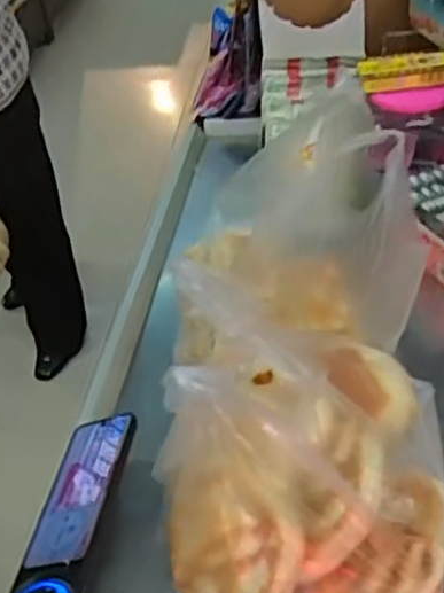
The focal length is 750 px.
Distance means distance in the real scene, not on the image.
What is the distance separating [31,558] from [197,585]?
0.478 feet

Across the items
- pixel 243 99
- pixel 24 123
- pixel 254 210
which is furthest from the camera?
pixel 24 123

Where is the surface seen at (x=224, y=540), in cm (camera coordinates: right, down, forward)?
(0.2, 20.0, 60.9)

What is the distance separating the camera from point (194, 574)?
2.051ft

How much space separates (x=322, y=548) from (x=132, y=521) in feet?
0.742

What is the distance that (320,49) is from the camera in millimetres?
1112

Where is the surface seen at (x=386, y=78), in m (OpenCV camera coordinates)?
(0.210, -0.279, 0.945)

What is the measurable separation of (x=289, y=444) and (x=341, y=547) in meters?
0.093

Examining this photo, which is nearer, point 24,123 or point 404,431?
point 404,431

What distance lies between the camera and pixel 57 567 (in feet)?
2.057

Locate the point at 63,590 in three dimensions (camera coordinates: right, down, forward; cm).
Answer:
(-12.7, 23.8, 60.9)

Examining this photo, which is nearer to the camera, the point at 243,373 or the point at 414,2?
the point at 243,373

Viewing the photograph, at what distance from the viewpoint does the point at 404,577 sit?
0.564 meters

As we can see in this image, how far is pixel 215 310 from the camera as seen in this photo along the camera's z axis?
60.7cm

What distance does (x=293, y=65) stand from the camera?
1.117 metres

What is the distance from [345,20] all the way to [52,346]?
1433 millimetres

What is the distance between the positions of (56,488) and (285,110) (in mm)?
641

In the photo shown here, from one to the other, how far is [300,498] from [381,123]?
0.553 m

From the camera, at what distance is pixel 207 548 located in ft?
2.030

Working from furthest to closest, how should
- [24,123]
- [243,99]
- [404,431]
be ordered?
1. [24,123]
2. [243,99]
3. [404,431]

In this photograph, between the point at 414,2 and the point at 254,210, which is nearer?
the point at 254,210

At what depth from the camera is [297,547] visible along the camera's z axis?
569 millimetres

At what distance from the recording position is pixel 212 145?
1232 millimetres
